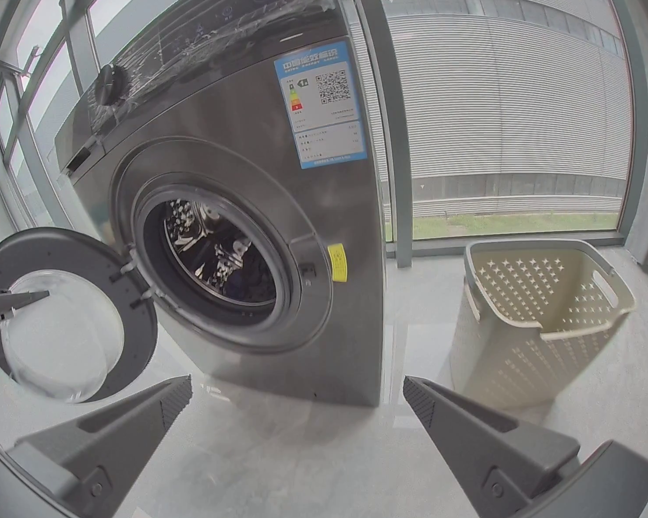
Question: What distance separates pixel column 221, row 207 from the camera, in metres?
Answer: Around 0.273 m.

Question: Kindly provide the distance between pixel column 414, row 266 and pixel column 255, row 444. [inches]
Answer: Around 36.3 in.

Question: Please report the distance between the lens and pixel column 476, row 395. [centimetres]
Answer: Around 43.8 cm.

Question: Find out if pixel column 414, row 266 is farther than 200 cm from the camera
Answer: No.

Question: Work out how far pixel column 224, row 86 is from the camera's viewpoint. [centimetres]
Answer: Around 18.2 cm.

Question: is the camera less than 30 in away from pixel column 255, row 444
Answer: Yes.

